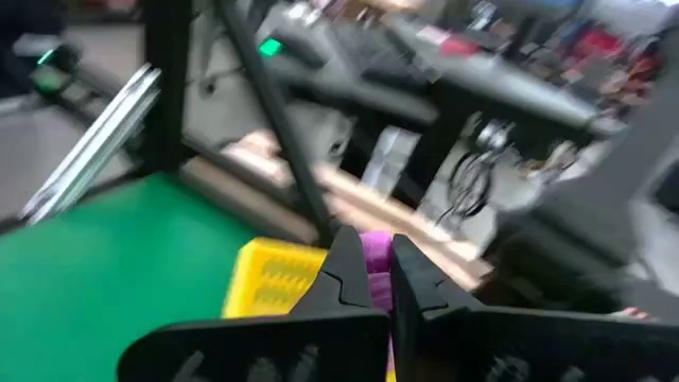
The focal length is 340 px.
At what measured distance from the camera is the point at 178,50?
28.8cm

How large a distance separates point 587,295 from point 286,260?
0.656ft

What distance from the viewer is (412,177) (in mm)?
741

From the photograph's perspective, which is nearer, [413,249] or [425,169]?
[413,249]

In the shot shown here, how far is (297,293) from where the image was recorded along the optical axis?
26.6cm

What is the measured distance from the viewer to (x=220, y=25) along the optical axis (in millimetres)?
257

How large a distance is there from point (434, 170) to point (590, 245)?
515mm

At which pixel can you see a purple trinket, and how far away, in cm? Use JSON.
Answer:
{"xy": [378, 255], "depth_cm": 9.2}

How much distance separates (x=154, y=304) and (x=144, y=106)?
0.172m

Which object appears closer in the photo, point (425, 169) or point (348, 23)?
point (425, 169)

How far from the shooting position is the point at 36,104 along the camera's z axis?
0.386m

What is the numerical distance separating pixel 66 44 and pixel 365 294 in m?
0.530

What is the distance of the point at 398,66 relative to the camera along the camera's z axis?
685mm

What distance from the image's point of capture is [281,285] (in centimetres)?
26.2

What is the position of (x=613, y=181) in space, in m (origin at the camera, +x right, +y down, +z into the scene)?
(0.192, -0.007, 0.243)

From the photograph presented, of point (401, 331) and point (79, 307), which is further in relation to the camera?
point (79, 307)

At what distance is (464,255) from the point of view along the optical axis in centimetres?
38.4

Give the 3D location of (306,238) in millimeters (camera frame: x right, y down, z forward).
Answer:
(-36, 45, 343)
